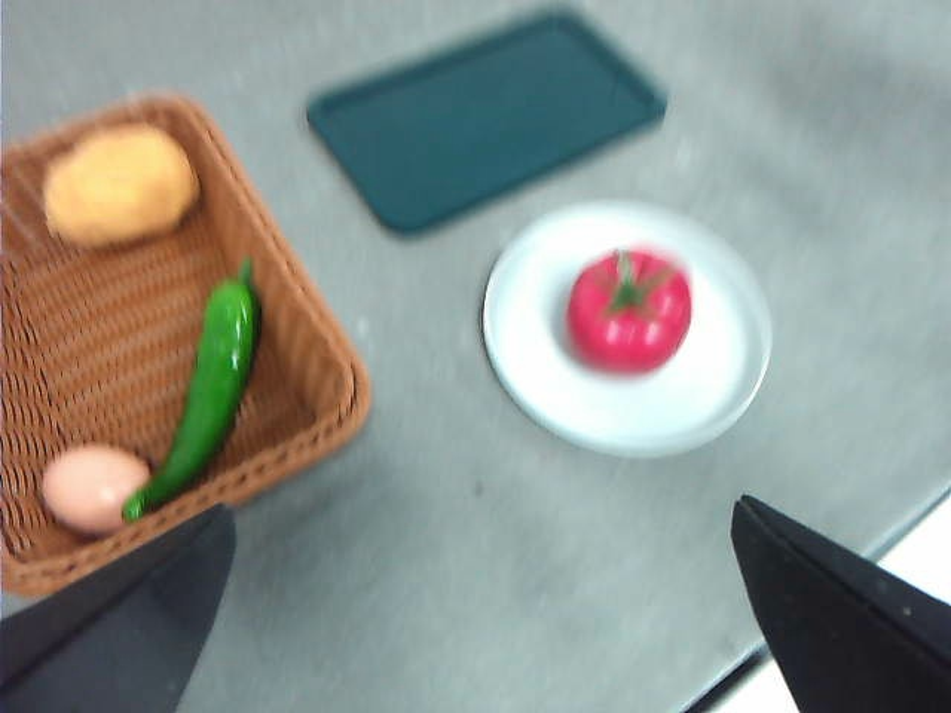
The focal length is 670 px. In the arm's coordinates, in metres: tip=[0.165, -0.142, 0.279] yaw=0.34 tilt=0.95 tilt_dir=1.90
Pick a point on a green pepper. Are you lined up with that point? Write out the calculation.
Green pepper: at (216, 381)
Going straight down, the gripper lands at: (482, 707)
Offset right in the picture: about -0.153 m
Offset up in the picture: about 0.160 m
Picture right, in the arm's axes = (cos(yaw), sin(yaw)) = (cos(0.34), sin(0.34)) = (0.943, 0.333)
Picture up, in the arm's axes = (-sin(yaw), cos(yaw)) = (-0.333, 0.943)
Move = offset right * picture right + offset up * picture up = -0.153 * (0.943, 0.333) + 0.160 * (-0.333, 0.943) = (-0.198, 0.100) m
Target = tip + move = (0.165, -0.142) + (-0.198, 0.100) = (-0.033, -0.042) m
Length of the move = sqrt((-0.198)^2 + 0.100^2) = 0.222 m
Lined up (within 0.02 m)? 0.222 >= 0.02, so no
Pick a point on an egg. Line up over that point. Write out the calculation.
Egg: at (91, 487)
Going straight down, the gripper lands at: (482, 707)
Offset right in the picture: about -0.199 m
Offset up in the picture: about 0.093 m
Picture right, in the arm's axes = (cos(yaw), sin(yaw)) = (cos(0.34), sin(0.34)) = (0.943, 0.333)
Picture up, in the arm's axes = (-sin(yaw), cos(yaw)) = (-0.333, 0.943)
Move = offset right * picture right + offset up * picture up = -0.199 * (0.943, 0.333) + 0.093 * (-0.333, 0.943) = (-0.219, 0.021) m
Target = tip + move = (0.165, -0.142) + (-0.219, 0.021) = (-0.054, -0.121) m
Length of the move = sqrt((-0.219)^2 + 0.021^2) = 0.220 m
Lined up before moving (within 0.02 m)? 0.220 >= 0.02, so no
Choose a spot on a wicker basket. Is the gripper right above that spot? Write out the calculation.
Wicker basket: at (320, 372)
Going straight down, the gripper lands at: (482, 707)
Offset right in the picture: about -0.095 m
Offset up in the picture: about 0.164 m
Picture right, in the arm's axes = (cos(yaw), sin(yaw)) = (cos(0.34), sin(0.34)) = (0.943, 0.333)
Picture up, in the arm's axes = (-sin(yaw), cos(yaw)) = (-0.333, 0.943)
Move = offset right * picture right + offset up * picture up = -0.095 * (0.943, 0.333) + 0.164 * (-0.333, 0.943) = (-0.144, 0.123) m
Target = tip + move = (0.165, -0.142) + (-0.144, 0.123) = (0.021, -0.019) m
Length of the move = sqrt((-0.144)^2 + 0.123^2) = 0.189 m
Lined up (within 0.02 m)? 0.189 >= 0.02, so no
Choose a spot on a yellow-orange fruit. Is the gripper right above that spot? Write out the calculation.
Yellow-orange fruit: at (124, 180)
Going straight down, the gripper lands at: (482, 707)
Offset right in the picture: about -0.224 m
Offset up in the picture: about 0.281 m
Picture right, in the arm's axes = (cos(yaw), sin(yaw)) = (cos(0.34), sin(0.34)) = (0.943, 0.333)
Picture up, in the arm's axes = (-sin(yaw), cos(yaw)) = (-0.333, 0.943)
Move = offset right * picture right + offset up * picture up = -0.224 * (0.943, 0.333) + 0.281 * (-0.333, 0.943) = (-0.305, 0.190) m
Target = tip + move = (0.165, -0.142) + (-0.305, 0.190) = (-0.140, 0.048) m
Length of the move = sqrt((-0.305)^2 + 0.190^2) = 0.359 m
Lined up (within 0.02 m)? 0.359 >= 0.02, so no
